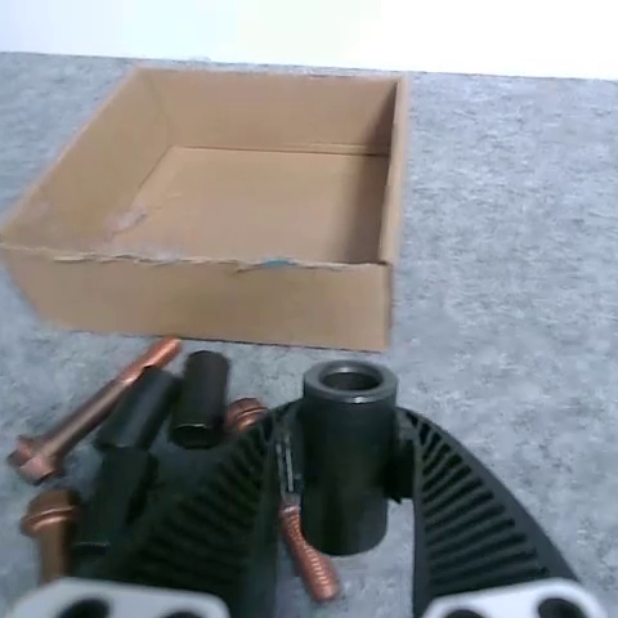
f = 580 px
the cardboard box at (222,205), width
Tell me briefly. Around 0.151 m across.
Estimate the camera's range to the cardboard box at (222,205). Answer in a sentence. It's roughly 0.313 m from the lens.
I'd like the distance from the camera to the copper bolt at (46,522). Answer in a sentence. Its depth is about 0.185 m.
